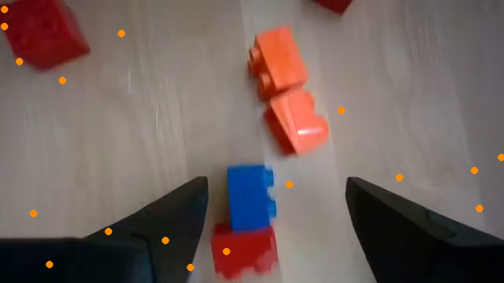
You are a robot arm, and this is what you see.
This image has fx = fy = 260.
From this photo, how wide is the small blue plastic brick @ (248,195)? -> 0.8 in
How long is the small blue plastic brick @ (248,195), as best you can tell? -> 1.3 in
